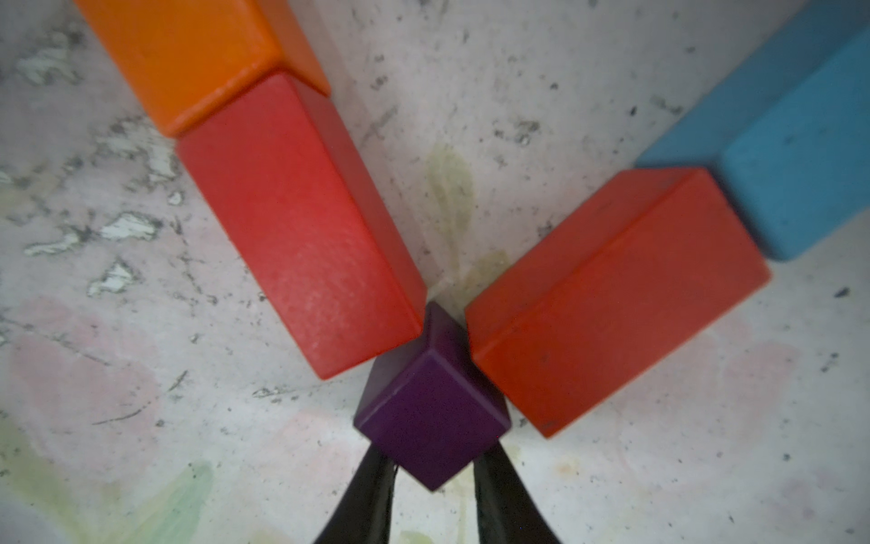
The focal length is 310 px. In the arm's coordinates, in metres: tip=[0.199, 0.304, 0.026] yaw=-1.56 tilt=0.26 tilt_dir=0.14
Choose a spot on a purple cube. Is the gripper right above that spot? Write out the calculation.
Purple cube: at (431, 418)
Going straight down, the gripper lands at: (432, 442)
Gap right in the image ≈ 0.000 m
Gap up in the image ≈ 0.020 m
Image right, in the arm's axes = (cos(yaw), sin(yaw)) = (cos(-1.56), sin(-1.56)) = (0.011, -1.000)
Image up, in the arm's axes = (-sin(yaw), cos(yaw)) = (1.000, 0.011)
Move = gap right × image right + gap up × image up = 0.000 × (0.011, -1.000) + 0.020 × (1.000, 0.011) = (0.020, 0.000) m
Target = tip + move = (0.199, 0.304) + (0.020, 0.000) = (0.219, 0.304) m
Distance to move = √(0.020² + 0.000²) = 0.02000 m
Lined up (within 0.02 m)? 0.02000 ≥ 0.02, so no
